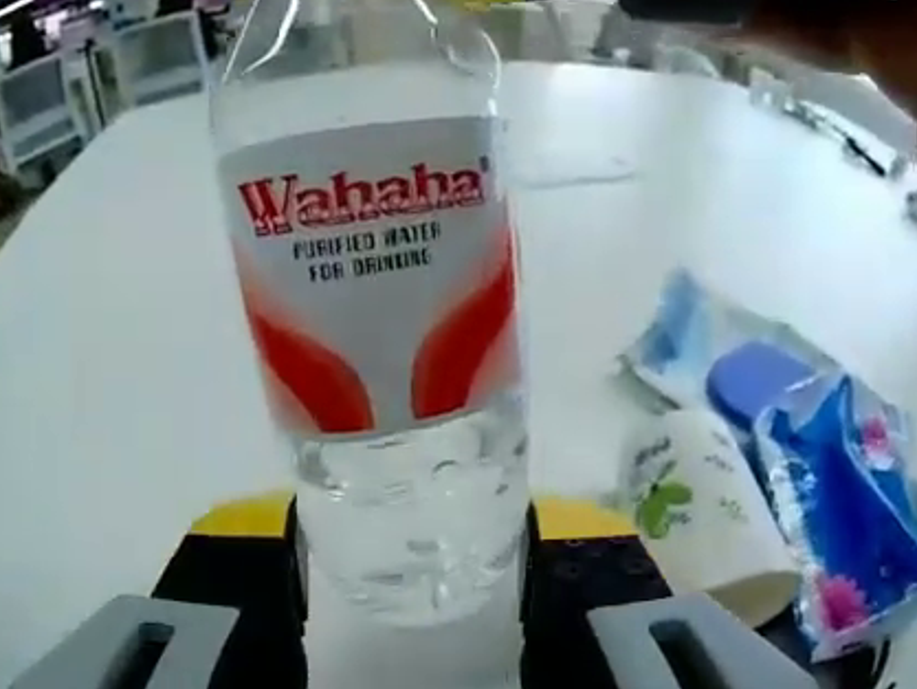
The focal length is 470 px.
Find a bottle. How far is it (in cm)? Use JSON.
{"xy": [366, 304], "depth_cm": 6.8}
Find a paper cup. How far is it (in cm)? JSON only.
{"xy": [704, 520], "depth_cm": 10.9}
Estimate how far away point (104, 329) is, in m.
0.284
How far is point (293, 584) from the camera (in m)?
0.075
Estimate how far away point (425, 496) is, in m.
0.080
